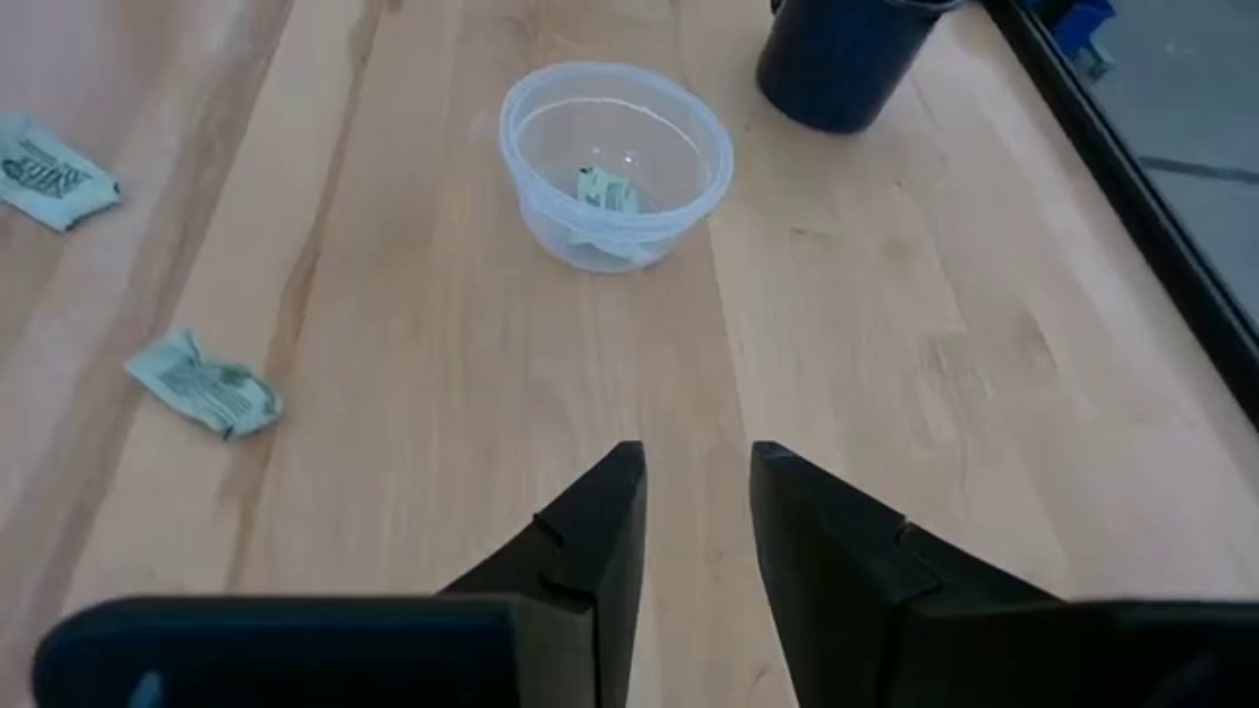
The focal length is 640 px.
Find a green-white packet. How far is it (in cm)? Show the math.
Location: (217, 392)
Edge pixels: (147, 348), (267, 424)
Span in the image = sqrt((267 - 147)^2 + (424 - 348)^2) = 142 px
True span ≈ 5.4 cm
Depth = focal length * true span / span in the image = 640 * 5.4 / 142 = 24.3 cm
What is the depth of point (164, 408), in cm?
23.0
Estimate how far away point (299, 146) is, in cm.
30.9
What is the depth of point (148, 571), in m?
0.202
